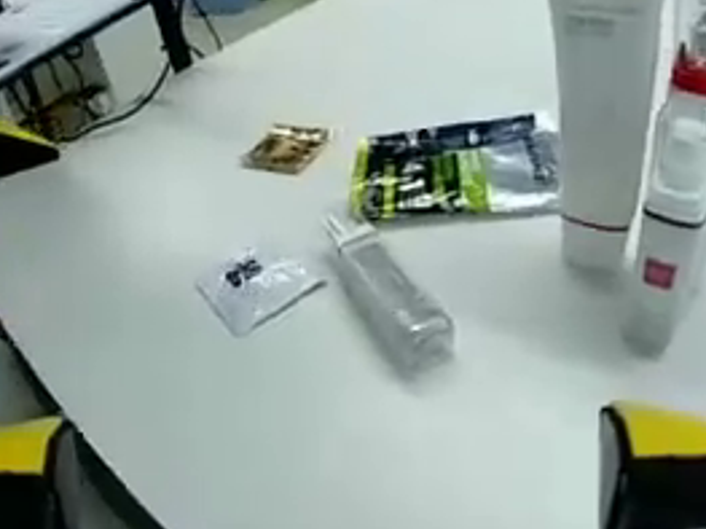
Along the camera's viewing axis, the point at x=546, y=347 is 27.3 centimeters out.
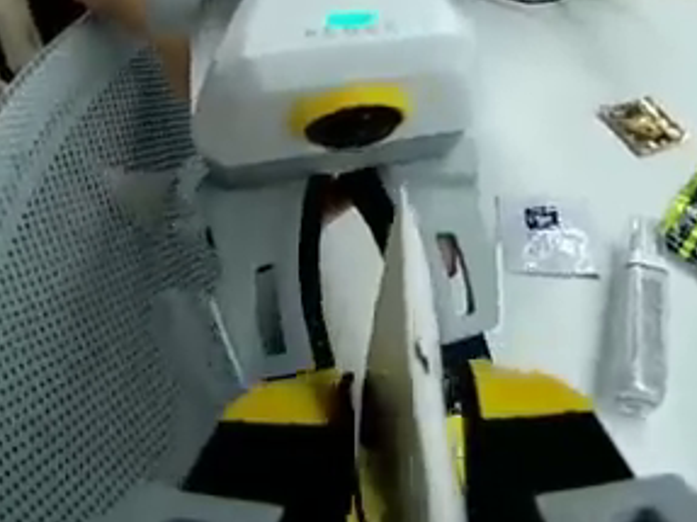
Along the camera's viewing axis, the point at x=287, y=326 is 15.0 centimeters out.
